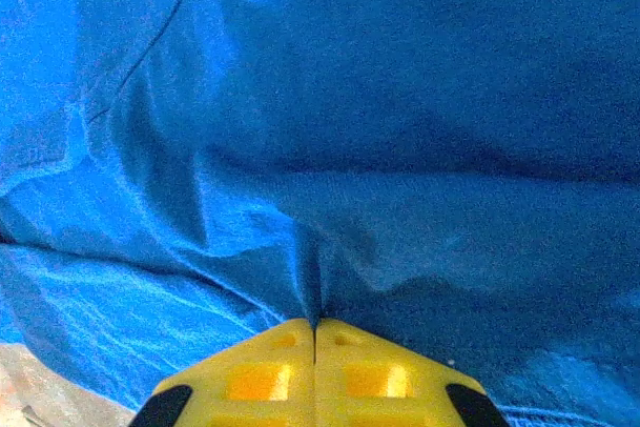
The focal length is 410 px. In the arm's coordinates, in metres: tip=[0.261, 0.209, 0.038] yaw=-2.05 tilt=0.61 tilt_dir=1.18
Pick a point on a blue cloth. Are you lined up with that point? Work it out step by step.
Blue cloth: at (243, 134)
Where the gripper would land if lowered straight down: (339, 313)
Error right in the picture ≈ -0.024 m
Error up in the picture ≈ 0.043 m
Picture right, in the arm's axes = (cos(yaw), sin(yaw)) = (cos(-2.05), sin(-2.05)) = (-0.461, -0.887)
Picture up, in the arm's axes = (-sin(yaw), cos(yaw)) = (0.887, -0.461)
Move = error right × picture right + error up × picture up = -0.024 × (-0.461, -0.887) + 0.043 × (0.887, -0.461) = (0.049, 0.001) m
Target = tip + move = (0.261, 0.209) + (0.049, 0.001) = (0.310, 0.210) m
Length of the move = √(0.049² + 0.001²) = 0.049 m
Lined up (within 0.02 m)? 0.049 ≥ 0.02, so no
